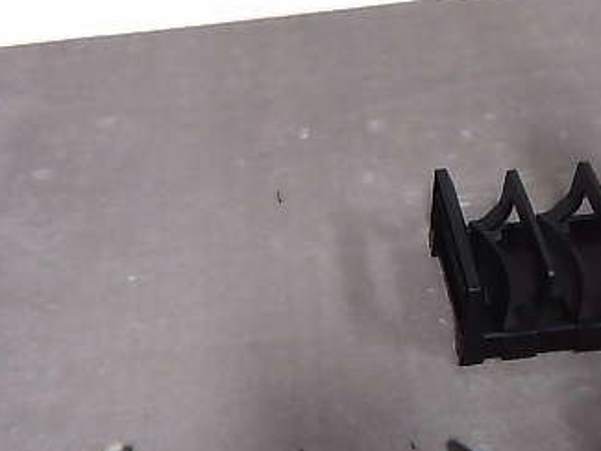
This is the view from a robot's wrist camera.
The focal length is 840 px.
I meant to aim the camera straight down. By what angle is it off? Approx. 46°
